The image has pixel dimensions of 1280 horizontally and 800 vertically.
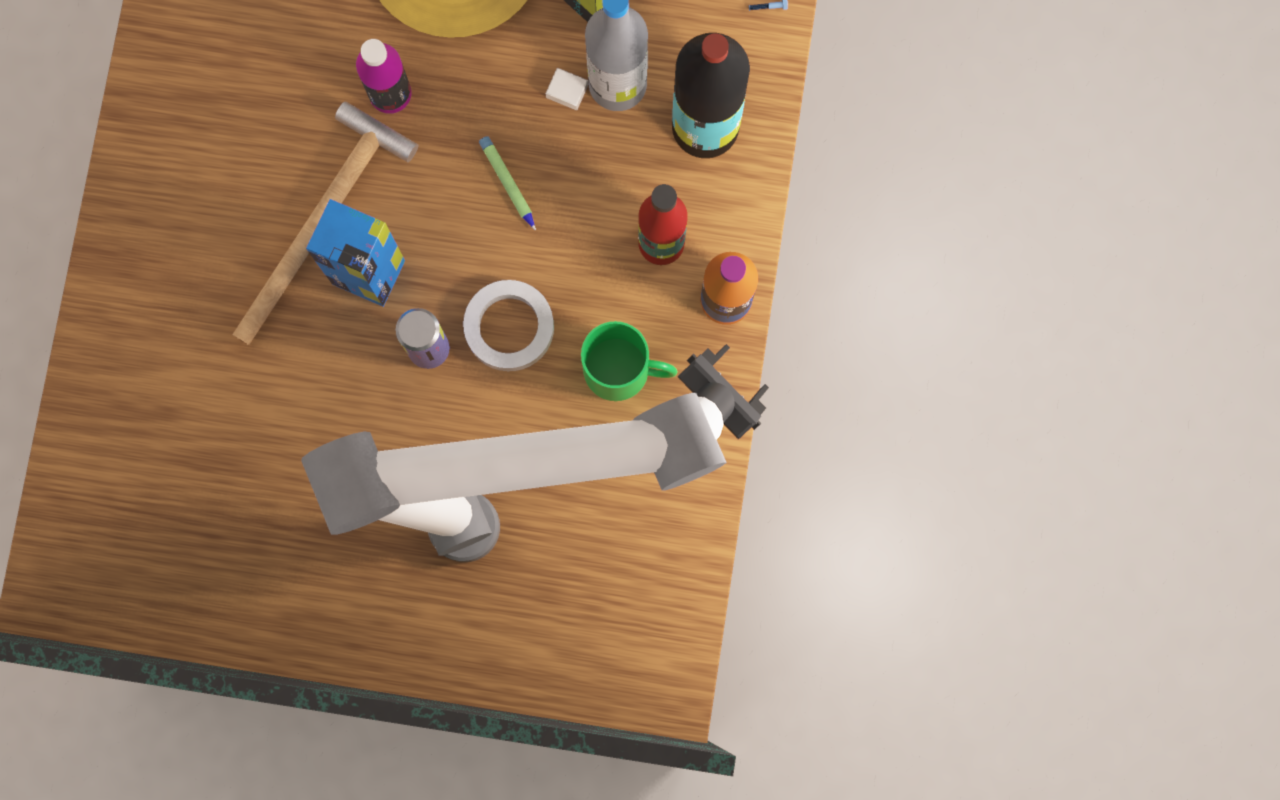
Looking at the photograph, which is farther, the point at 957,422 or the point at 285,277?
the point at 957,422

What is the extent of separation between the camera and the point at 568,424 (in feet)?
8.066

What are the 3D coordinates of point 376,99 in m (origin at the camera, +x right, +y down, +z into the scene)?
(-0.335, -0.382, 2.467)

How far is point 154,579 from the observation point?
2.427m

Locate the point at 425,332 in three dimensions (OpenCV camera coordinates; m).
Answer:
(-0.259, -0.081, 2.340)

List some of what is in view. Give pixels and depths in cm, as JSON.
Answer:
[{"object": "bottle", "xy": [617, 55], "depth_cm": 232.3}]

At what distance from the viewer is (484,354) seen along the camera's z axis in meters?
2.447

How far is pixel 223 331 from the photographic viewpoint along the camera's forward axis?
2476mm

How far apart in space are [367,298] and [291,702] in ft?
2.307

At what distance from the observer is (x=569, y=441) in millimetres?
1807

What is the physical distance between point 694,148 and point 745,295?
0.241 meters

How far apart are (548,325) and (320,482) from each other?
0.753 metres

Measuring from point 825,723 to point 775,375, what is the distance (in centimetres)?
56.5

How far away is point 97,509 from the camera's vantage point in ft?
8.006

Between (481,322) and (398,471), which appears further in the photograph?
(481,322)

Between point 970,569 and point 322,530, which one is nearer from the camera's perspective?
point 322,530

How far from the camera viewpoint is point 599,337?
243.0 cm

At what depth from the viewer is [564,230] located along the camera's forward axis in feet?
8.192
